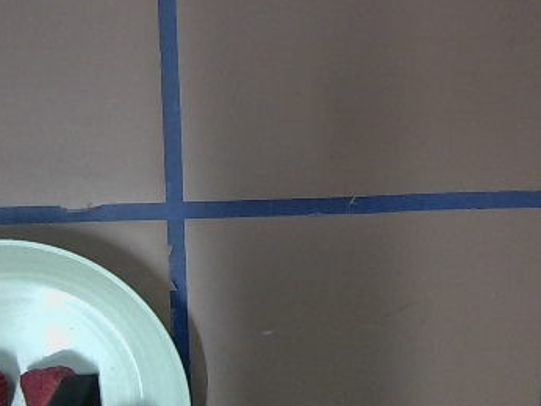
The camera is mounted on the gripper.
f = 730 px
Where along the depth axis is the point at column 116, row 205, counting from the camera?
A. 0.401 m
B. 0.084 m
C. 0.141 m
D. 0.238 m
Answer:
A.
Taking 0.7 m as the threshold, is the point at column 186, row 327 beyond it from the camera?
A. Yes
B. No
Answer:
B.
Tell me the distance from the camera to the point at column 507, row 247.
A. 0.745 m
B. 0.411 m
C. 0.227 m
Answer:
B.
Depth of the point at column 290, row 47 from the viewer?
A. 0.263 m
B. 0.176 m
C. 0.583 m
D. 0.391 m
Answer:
D.
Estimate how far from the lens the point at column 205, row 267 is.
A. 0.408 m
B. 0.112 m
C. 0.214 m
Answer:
A.
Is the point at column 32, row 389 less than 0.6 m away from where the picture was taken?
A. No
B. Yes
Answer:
B.
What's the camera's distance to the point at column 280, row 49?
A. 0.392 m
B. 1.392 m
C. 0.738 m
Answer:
A.
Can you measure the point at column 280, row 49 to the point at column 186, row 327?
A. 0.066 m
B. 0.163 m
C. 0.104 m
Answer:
B.
